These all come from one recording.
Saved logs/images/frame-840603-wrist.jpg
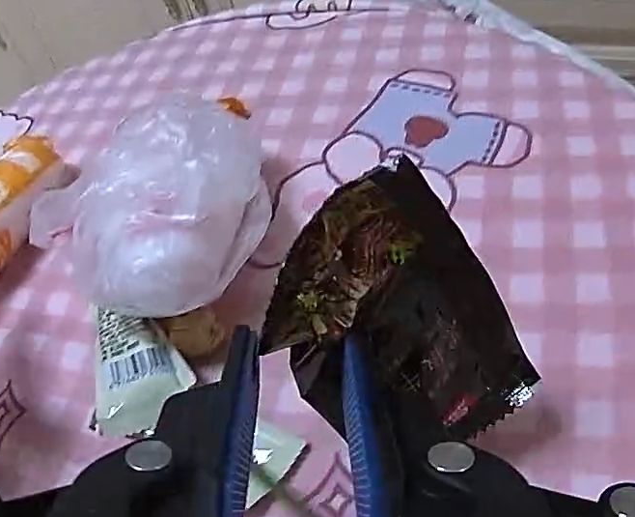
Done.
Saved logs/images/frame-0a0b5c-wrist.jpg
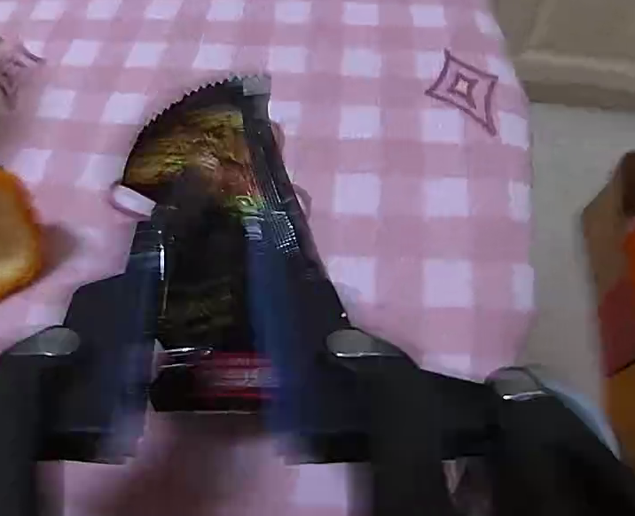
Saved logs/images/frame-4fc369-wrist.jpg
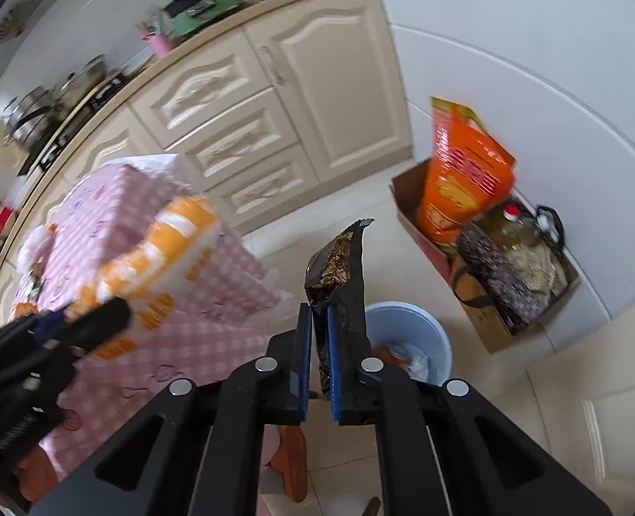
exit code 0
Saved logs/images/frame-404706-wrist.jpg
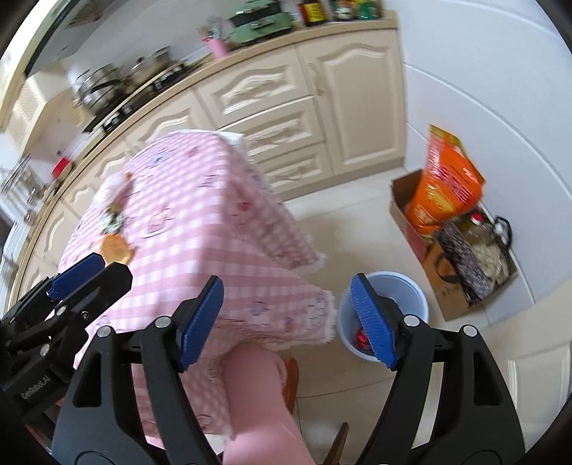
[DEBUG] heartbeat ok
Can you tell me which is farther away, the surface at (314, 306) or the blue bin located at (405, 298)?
The blue bin located at (405, 298)

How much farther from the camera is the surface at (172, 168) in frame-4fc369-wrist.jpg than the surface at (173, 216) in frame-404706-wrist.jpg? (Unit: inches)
9.5 in

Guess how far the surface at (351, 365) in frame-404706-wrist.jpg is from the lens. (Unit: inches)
About 25.1 in

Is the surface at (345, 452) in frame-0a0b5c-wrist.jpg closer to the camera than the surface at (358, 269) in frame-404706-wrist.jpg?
Yes

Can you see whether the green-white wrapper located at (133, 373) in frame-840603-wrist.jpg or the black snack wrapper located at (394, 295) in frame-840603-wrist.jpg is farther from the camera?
The green-white wrapper

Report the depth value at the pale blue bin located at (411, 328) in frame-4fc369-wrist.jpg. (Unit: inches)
About 24.1 in

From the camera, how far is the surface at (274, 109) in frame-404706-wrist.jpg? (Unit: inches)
About 31.0 in

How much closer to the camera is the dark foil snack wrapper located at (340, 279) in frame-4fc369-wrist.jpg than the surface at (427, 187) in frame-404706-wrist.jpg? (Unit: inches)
21.8 in

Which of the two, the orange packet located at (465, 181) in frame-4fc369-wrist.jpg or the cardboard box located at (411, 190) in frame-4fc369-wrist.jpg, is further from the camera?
The cardboard box

